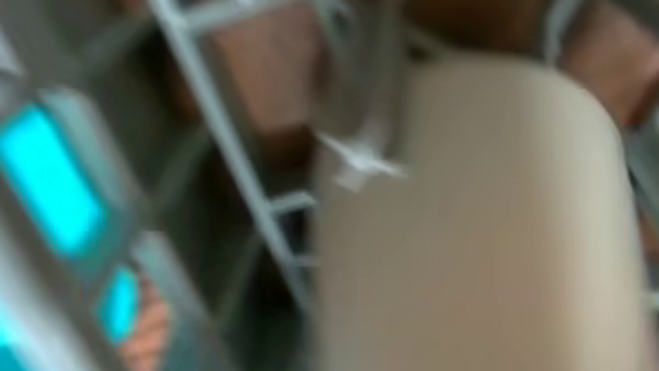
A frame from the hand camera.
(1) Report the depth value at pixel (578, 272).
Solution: Approximately 118 millimeters.
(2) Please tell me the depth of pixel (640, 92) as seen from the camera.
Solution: Maybe 184 millimeters.
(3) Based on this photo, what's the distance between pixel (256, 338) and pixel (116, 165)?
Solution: Looks like 65 millimeters.
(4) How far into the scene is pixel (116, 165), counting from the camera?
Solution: Pixel (116, 165) sits about 140 millimeters away.
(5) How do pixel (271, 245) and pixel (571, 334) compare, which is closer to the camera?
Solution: Pixel (571, 334), by the look of it.
